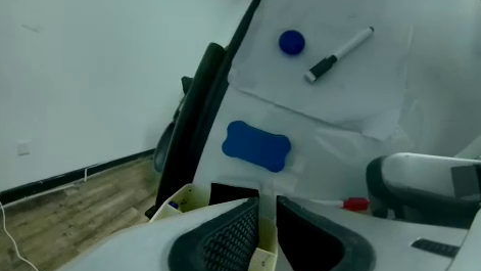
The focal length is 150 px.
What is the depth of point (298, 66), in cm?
16.6
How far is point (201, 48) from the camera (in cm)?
164.0
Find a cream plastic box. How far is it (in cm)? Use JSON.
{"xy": [174, 204], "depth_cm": 13.9}
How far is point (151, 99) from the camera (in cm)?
131.9
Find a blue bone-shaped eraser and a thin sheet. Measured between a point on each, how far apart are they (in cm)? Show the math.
Blue bone-shaped eraser: pixel (256, 146), depth ≈ 16.3 cm
Thin sheet: pixel (342, 105), depth ≈ 16.2 cm
Offset in the image plane ≈ 10.6 cm
Depth offset = 16.3 - 16.2 = 0.1 cm
Total distance = √(offset in the image plane² + depth offset²) = √(10.6² + 0.1²) = 10.6 cm
